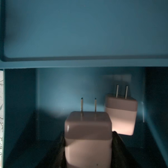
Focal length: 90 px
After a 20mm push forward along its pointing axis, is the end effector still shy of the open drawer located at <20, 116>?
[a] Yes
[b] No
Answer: a
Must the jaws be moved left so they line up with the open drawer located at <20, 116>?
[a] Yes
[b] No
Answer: a
